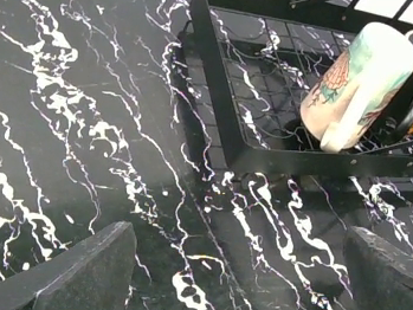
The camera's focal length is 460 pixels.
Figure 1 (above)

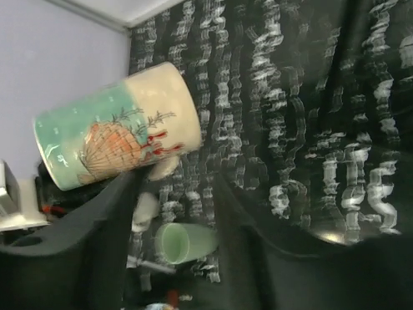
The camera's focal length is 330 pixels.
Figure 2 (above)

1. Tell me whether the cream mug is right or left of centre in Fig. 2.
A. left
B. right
A
